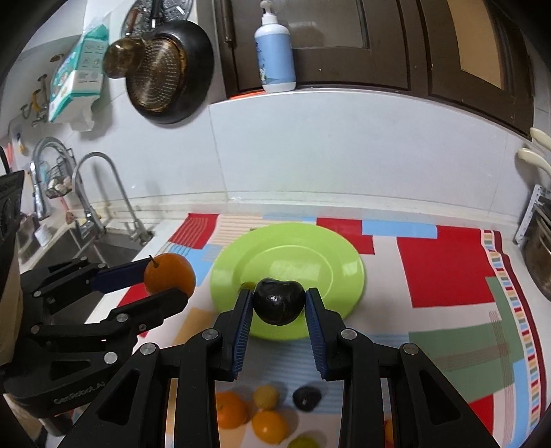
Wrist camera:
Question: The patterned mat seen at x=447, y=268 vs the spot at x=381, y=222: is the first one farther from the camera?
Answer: no

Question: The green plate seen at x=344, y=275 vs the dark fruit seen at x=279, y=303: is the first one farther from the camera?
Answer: yes

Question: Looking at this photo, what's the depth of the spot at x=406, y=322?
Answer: approximately 22 cm

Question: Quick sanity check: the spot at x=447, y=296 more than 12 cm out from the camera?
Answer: yes

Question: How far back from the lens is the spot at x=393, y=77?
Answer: approximately 26 cm

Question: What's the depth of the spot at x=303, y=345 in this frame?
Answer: approximately 22 cm

